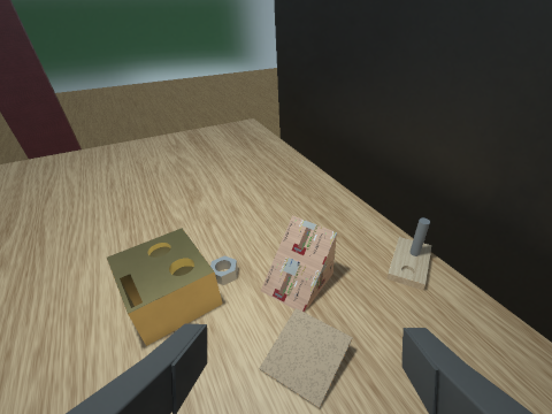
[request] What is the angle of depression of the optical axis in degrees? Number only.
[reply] 35
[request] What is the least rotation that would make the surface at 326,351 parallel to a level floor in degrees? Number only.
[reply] 15
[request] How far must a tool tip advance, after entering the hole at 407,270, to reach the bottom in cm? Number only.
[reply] 0.7
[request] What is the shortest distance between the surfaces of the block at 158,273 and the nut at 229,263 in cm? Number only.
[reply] 0.6
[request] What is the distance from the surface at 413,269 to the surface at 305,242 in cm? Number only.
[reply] 17.6
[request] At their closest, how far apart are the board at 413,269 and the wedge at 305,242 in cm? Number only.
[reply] 8.3
